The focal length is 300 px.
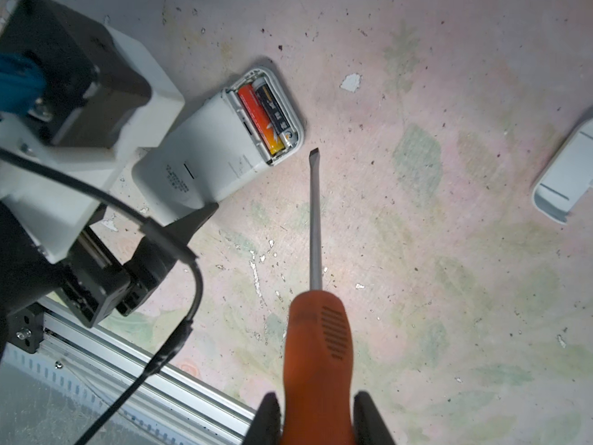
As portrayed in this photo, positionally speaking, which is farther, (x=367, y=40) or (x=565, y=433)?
(x=565, y=433)

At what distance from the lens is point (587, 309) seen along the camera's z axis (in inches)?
7.77

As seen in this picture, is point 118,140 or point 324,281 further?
point 324,281

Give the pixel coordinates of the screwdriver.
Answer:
[318, 349]

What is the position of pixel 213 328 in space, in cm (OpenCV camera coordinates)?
(-7.9, 9.6, 29.3)

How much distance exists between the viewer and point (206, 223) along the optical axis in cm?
25.5

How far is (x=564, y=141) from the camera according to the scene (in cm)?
17.1

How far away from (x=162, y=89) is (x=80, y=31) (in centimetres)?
3.4

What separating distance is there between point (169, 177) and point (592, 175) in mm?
283

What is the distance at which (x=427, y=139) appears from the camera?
19.1 cm

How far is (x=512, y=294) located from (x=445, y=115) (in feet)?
0.421

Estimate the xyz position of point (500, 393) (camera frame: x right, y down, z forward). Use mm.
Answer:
(167, 131, 236)

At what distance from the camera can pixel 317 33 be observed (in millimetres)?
189

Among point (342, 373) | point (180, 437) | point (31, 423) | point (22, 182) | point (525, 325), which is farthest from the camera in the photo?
point (31, 423)

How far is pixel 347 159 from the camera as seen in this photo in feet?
0.681

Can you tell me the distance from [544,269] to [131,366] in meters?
0.402

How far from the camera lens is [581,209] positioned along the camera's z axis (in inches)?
7.08

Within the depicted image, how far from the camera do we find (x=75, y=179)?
13.1 cm
